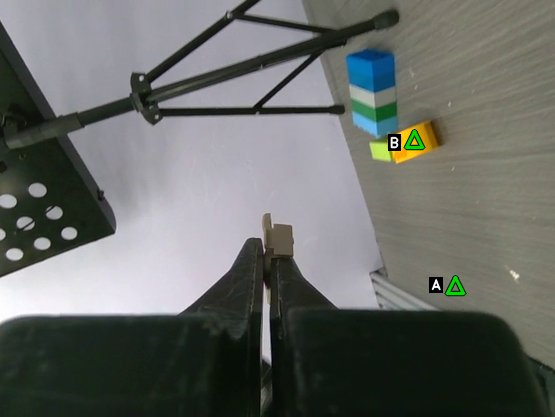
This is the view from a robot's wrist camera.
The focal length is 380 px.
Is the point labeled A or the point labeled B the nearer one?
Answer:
the point labeled B
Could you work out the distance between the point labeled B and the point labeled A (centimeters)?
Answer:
21.6 cm
